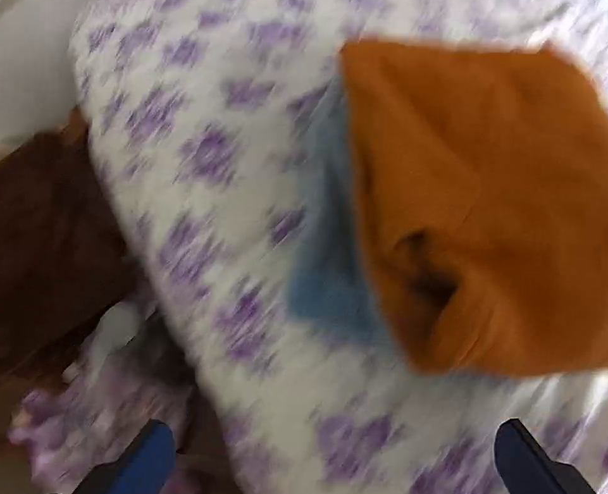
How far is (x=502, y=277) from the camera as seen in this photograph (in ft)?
0.417

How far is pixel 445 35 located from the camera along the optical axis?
1.328ft

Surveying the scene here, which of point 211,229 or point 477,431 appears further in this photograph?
point 211,229

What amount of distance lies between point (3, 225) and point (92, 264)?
132 mm

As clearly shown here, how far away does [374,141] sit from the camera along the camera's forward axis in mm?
158

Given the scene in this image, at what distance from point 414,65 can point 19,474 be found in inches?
29.23

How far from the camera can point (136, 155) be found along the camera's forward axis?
320 mm

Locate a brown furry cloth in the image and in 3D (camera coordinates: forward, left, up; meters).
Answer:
(22, 255), at (0.377, 0.335, 0.007)

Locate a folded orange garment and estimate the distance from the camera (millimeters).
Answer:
(496, 205), 141 millimeters

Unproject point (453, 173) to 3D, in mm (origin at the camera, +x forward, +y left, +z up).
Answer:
(146, -58, 31)

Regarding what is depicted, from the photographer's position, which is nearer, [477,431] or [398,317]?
[398,317]

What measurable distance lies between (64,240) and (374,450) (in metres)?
0.426

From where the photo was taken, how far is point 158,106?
12.86 inches

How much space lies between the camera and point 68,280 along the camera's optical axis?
0.416 meters

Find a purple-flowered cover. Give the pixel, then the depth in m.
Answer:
(224,167), 0.284 m

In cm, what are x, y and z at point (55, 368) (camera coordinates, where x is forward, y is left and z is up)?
(47.8, 37.7, -16.1)

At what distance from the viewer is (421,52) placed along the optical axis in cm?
18.2

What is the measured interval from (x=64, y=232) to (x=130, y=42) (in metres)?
0.241

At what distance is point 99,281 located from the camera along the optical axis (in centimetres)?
44.5

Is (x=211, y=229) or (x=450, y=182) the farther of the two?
(x=211, y=229)
